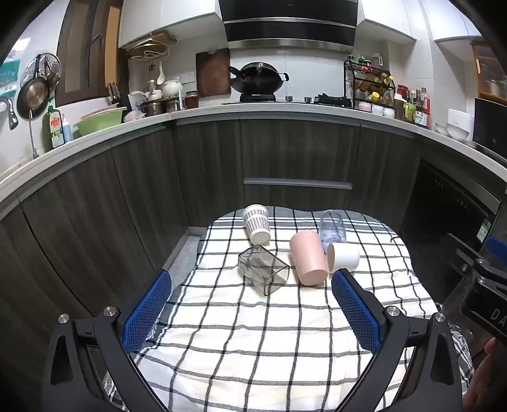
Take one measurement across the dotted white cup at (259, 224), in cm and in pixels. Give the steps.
Actual size ≈ 6.3 cm
Endpoints: (244, 226), (269, 223)
Apparent size = √((269 - 244)² + (226 - 223)²) = 25 px
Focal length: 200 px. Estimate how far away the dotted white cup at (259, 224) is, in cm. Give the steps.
Depth = focal length × actual size / apparent size = 200 × 6.3 / 25 = 50.4 cm
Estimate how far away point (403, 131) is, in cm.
71.1
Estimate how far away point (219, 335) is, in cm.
28.8
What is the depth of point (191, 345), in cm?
26.6
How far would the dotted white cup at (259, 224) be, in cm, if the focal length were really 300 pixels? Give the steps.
Depth = focal length × actual size / apparent size = 300 × 6.3 / 25 = 75.6 cm
